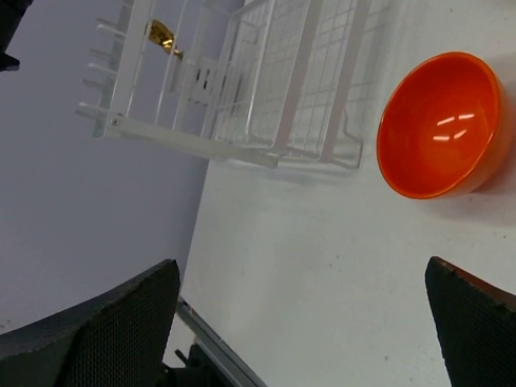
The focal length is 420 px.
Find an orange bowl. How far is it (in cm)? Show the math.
Position in the image: (447, 120)
Opposite edges: (389, 184), (496, 78)
Apparent span = sqrt((496 - 389)**2 + (184 - 78)**2) = 151 px
True span ~ 10.8 cm
Depth = focal length * true span / apparent span = 420 * 10.8 / 151 = 30.0 cm
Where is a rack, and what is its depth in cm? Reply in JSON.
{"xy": [285, 49], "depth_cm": 66.6}
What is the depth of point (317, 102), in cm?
55.2
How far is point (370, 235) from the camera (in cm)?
42.0
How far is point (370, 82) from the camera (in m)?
0.47
